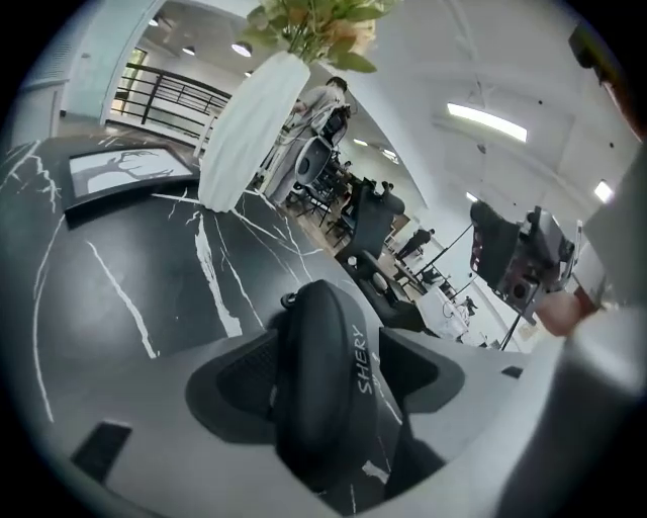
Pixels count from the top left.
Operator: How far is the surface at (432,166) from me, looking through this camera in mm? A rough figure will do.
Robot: 3236
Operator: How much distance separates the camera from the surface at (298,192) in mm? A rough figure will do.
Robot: 2468
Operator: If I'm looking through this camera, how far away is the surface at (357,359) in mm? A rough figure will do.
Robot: 83
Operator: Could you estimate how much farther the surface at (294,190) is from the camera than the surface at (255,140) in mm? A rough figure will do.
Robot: 2289
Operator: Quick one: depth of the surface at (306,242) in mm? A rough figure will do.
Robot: 282
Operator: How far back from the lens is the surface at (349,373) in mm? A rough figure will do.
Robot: 74
